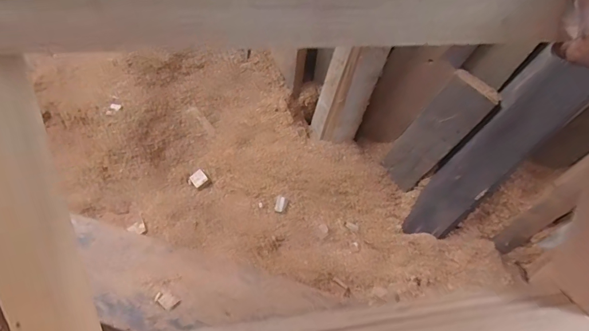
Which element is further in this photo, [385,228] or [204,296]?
[385,228]

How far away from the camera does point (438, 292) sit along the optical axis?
1172mm

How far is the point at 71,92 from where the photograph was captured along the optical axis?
1.170 metres

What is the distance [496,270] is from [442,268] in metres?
0.206

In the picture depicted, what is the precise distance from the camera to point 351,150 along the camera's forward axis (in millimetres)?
1142

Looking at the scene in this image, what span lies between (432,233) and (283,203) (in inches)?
18.48

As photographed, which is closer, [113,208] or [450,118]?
[450,118]

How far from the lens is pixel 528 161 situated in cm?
102.8

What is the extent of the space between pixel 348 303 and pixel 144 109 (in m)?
0.805

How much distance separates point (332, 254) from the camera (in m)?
1.075

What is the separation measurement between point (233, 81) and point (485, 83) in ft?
2.261

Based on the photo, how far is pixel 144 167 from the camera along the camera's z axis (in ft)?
3.561

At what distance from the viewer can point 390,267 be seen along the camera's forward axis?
114.5 cm

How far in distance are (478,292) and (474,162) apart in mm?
475

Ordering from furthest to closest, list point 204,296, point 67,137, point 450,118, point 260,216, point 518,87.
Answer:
point 67,137 → point 260,216 → point 450,118 → point 518,87 → point 204,296

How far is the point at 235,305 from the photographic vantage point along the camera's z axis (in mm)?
728

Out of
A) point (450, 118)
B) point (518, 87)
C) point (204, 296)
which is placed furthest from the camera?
point (450, 118)

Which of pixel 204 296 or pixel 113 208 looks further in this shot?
pixel 113 208

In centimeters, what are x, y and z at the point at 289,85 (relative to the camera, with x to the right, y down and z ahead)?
(-1.6, -23.1, 111.9)

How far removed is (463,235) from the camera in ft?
3.967

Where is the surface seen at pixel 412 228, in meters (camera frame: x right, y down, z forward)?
(0.354, 0.190, 1.163)

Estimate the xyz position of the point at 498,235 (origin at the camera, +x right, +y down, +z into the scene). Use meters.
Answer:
(0.629, 0.214, 1.191)

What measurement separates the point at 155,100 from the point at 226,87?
21.5 cm
